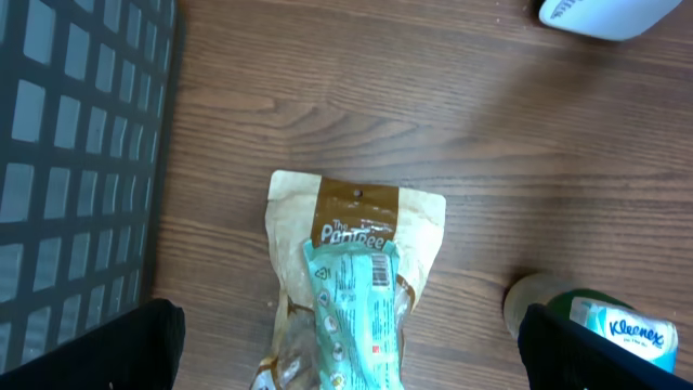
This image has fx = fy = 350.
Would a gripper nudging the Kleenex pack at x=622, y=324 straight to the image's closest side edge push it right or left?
Right
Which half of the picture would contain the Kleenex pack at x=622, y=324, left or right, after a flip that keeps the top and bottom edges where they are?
Left
